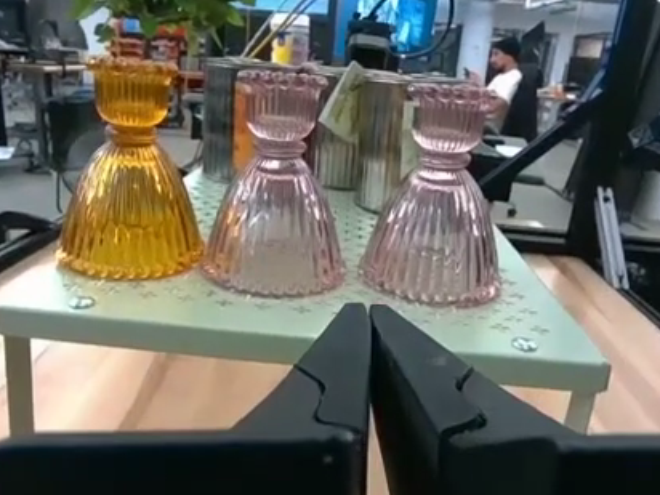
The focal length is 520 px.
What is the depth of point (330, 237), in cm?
25.0
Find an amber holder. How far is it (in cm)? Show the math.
Location: (130, 175)
Edge pixels: (125, 279), (160, 62)
Size in the image = √((160 - 125)² + (279 - 62)²) = 220 px
Real size ≈ 9.9 cm
Distance = focal length · real size / size in the image = 520 · 9.9 / 220 = 23.4 cm
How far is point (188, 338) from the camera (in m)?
0.204
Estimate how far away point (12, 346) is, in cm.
20.5
